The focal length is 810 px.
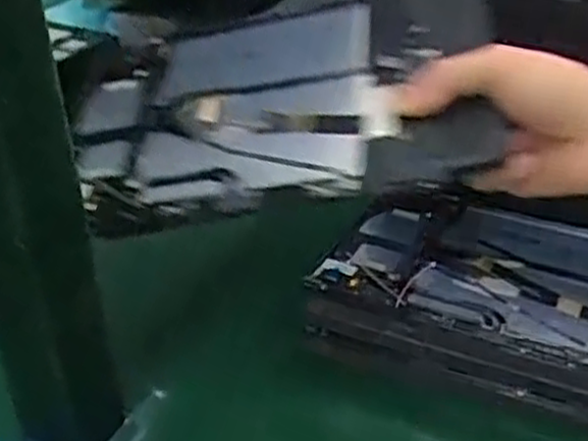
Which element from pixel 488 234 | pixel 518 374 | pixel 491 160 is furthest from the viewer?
pixel 488 234

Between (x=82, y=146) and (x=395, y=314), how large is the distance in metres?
0.225

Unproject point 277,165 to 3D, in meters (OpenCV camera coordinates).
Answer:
(-0.009, -0.031, 0.456)

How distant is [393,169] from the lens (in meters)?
0.423

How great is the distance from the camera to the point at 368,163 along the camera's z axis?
431 millimetres

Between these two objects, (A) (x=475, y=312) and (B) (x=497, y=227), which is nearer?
(A) (x=475, y=312)

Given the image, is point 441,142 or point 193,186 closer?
point 441,142

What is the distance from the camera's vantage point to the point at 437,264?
0.532 m

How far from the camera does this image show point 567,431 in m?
0.464

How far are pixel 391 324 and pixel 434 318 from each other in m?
0.028

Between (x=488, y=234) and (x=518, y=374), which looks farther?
(x=488, y=234)

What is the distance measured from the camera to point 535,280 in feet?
1.703

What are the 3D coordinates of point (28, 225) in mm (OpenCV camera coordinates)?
(-120, 2, 373)

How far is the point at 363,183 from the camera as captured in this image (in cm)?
42.9

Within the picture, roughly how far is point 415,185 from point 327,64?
0.344 ft

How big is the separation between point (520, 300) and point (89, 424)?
264mm

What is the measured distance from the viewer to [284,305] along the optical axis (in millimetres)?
529

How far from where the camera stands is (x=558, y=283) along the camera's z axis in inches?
20.22

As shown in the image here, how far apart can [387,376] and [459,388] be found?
4.7 cm

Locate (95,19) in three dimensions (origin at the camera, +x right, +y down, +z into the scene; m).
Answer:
(-0.331, -0.335, 1.358)

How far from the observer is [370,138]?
1.451 ft

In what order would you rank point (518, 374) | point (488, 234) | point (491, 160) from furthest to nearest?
point (488, 234)
point (518, 374)
point (491, 160)

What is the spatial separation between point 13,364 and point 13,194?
0.106m
